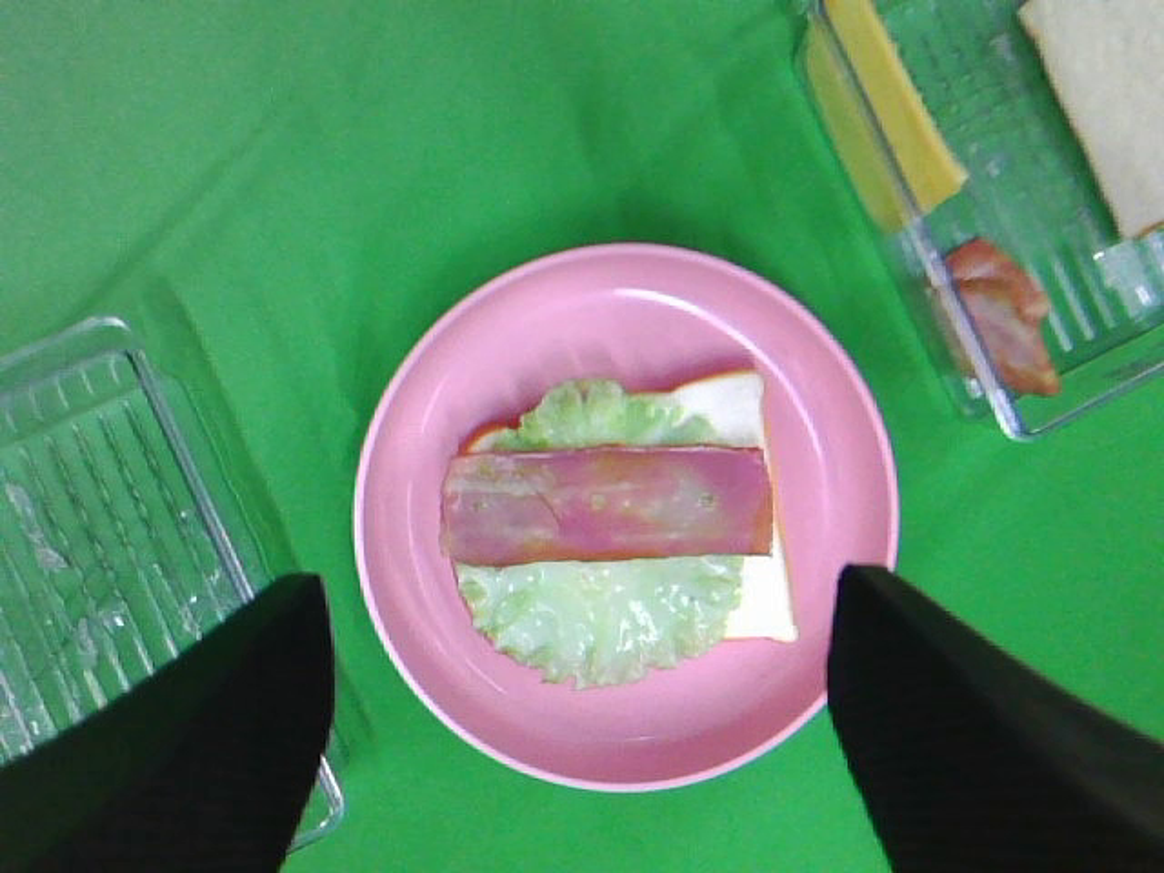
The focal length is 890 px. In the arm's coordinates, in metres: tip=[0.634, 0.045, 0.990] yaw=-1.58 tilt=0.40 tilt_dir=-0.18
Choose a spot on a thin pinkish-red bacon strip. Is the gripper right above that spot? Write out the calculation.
Thin pinkish-red bacon strip: at (612, 501)
Spot straight below the gripper: (523, 494)
Offset right in the picture ≈ 0.034 m
Offset up in the picture ≈ -0.002 m
Picture right, in the arm's axes = (cos(yaw), sin(yaw)) = (cos(-1.58), sin(-1.58)) = (-0.009, -1.000)
Picture up, in the arm's axes = (-sin(yaw), cos(yaw)) = (1.000, -0.009)
Move = offset right × picture right + offset up × picture up = 0.034 × (-0.009, -1.000) + (-0.002) × (1.000, -0.009) = (-0.002, -0.034) m
Target = tip + move = (0.634, 0.045) + (-0.002, -0.034) = (0.632, 0.011) m
Distance to move = √((-0.002)² + (-0.034)²) = 0.034 m
Lined up (within 0.02 m)? 0.034 ≥ 0.02, so no
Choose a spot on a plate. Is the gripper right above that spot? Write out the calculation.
Plate: at (637, 313)
Spot straight below the gripper: (523, 494)
Offset right in the picture ≈ 0.045 m
Offset up in the picture ≈ 0.072 m
Picture right, in the arm's axes = (cos(yaw), sin(yaw)) = (cos(-1.58), sin(-1.58)) = (-0.009, -1.000)
Picture up, in the arm's axes = (-sin(yaw), cos(yaw)) = (1.000, -0.009)
Move = offset right × picture right + offset up × picture up = 0.045 × (-0.009, -1.000) + 0.072 × (1.000, -0.009) = (0.072, -0.046) m
Target = tip + move = (0.634, 0.045) + (0.072, -0.046) = (0.706, -0.001) m
Distance to move = √(0.072² + (-0.046)²) = 0.085 m
Lined up (within 0.02 m)? 0.085 ≥ 0.02, so no
